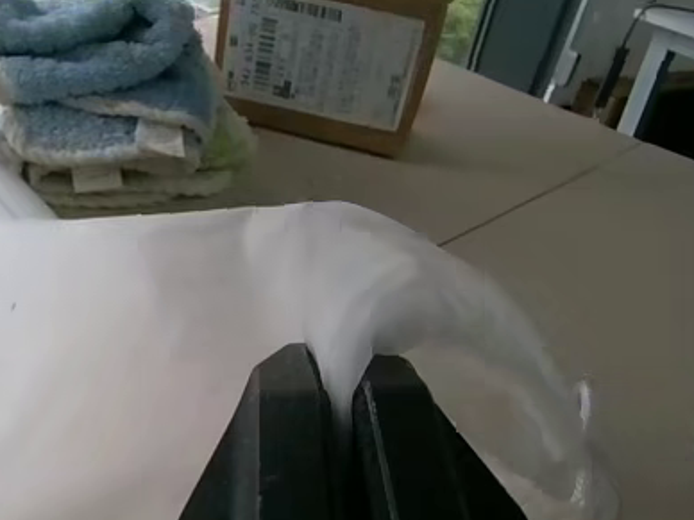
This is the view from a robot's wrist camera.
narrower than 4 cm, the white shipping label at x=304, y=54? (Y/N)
N
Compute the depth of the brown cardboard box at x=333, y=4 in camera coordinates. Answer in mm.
The brown cardboard box at x=333, y=4 has a depth from the camera of 432 mm.
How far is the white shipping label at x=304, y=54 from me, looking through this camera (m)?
The estimated depth of the white shipping label at x=304, y=54 from the camera is 0.451 m.
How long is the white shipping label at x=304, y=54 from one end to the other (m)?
In real life, the white shipping label at x=304, y=54 is about 0.121 m long.
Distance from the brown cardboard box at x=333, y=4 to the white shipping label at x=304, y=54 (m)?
Straight-line distance, the white shipping label at x=304, y=54 to the brown cardboard box at x=333, y=4: 0.035 m.
